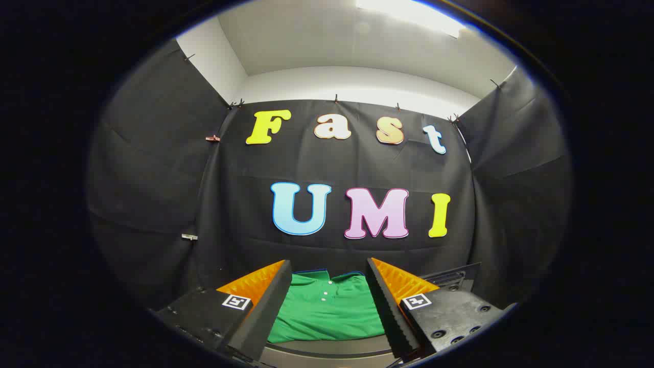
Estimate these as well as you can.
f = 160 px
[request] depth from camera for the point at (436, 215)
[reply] Close to 33.9 inches.
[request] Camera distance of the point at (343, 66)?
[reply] Estimated at 55.0 inches.
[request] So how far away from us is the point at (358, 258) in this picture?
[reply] Its depth is about 32.0 inches.
